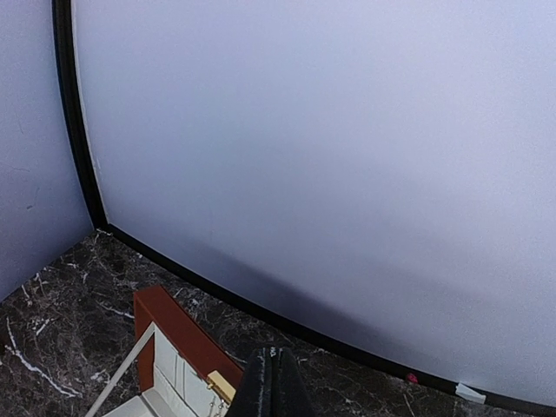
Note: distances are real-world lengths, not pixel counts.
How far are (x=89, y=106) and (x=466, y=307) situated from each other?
708mm

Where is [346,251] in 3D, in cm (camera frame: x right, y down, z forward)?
(9.5, 5.2, 35.9)

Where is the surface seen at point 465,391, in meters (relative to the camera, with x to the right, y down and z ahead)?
(0.328, 0.305, 0.360)

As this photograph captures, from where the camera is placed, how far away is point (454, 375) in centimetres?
37.1

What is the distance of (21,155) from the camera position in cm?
42.7

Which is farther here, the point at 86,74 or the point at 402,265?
the point at 86,74

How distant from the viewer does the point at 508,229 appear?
24.3cm

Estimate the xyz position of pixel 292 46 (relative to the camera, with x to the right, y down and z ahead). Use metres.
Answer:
(0.023, -0.165, 0.271)

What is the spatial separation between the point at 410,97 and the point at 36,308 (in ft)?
2.13

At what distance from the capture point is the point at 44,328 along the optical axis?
0.38 m

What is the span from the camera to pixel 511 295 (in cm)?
26.8

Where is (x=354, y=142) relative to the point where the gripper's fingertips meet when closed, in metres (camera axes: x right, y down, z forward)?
(0.086, -0.120, 0.196)

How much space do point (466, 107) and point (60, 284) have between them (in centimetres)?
67.6

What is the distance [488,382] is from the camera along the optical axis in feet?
1.12

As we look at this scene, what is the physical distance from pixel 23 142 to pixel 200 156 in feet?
1.24

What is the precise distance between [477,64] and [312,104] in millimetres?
169

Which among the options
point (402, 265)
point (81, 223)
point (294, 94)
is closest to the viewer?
point (294, 94)

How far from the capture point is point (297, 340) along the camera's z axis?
0.44 meters

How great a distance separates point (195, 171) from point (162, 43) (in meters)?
0.19

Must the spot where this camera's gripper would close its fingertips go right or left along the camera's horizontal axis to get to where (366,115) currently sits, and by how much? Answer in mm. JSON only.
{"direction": "right", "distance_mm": 94}

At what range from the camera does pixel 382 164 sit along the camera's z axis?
0.938ft

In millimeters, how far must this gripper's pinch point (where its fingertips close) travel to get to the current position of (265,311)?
426

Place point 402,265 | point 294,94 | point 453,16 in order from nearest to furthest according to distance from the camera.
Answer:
point 453,16 < point 294,94 < point 402,265

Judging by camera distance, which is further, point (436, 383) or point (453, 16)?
point (436, 383)

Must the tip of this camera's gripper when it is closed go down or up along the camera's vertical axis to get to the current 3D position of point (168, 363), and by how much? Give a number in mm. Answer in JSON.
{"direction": "down", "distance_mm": 99}

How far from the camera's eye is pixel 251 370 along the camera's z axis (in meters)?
0.08

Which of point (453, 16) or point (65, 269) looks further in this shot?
point (65, 269)
